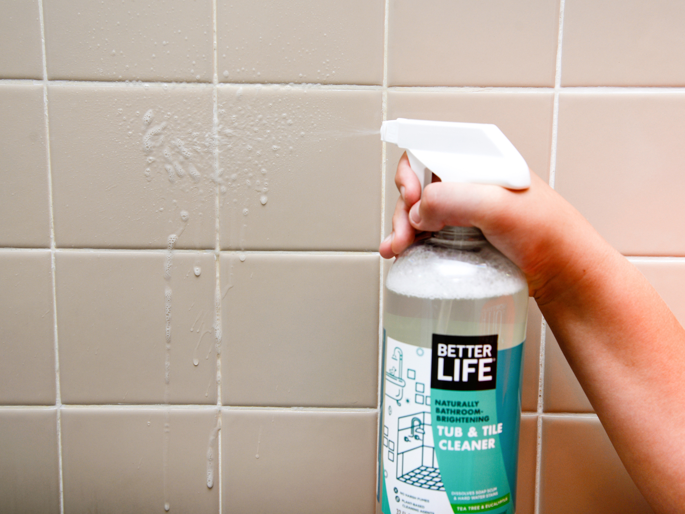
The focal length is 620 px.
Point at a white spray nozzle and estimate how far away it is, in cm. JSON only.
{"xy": [459, 152], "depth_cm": 34.0}
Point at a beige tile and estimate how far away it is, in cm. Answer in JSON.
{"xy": [476, 109], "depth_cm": 42.4}
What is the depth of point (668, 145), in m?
0.425
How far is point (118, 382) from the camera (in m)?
0.450
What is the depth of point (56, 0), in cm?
42.1
